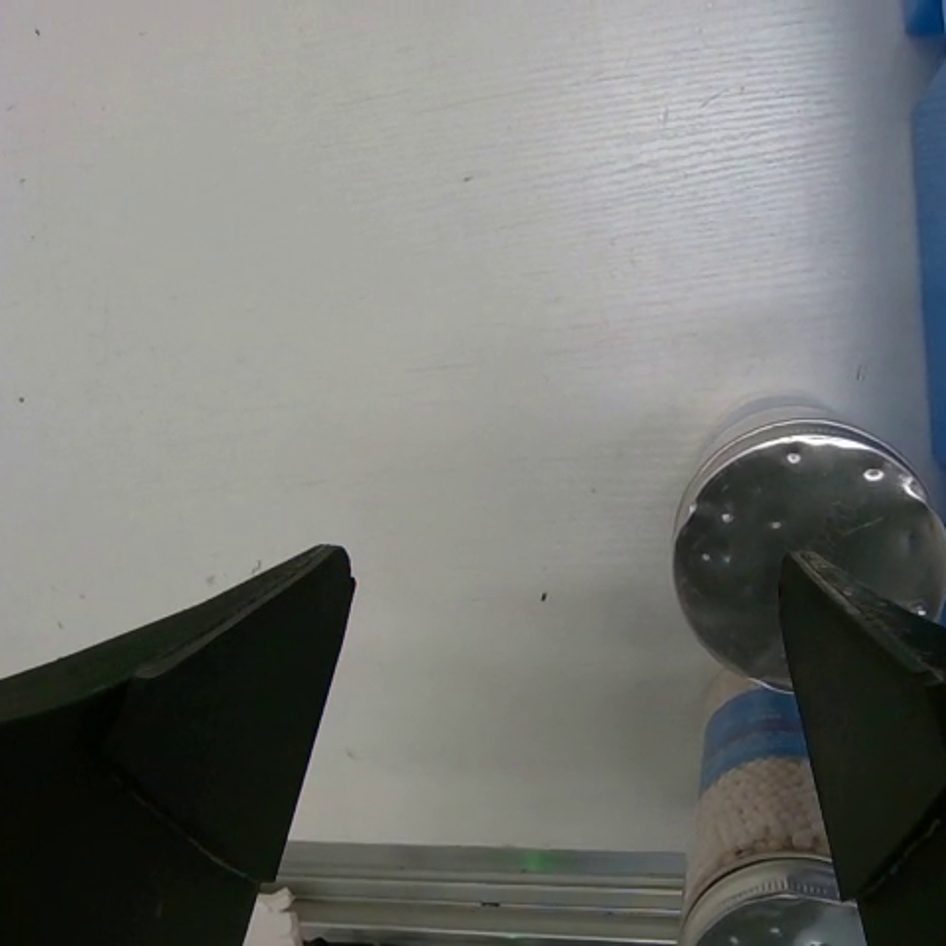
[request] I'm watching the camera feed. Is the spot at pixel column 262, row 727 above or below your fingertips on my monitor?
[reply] below
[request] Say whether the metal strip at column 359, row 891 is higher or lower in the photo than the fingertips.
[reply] lower
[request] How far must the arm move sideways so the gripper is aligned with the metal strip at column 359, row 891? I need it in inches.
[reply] 4.3 in to the left
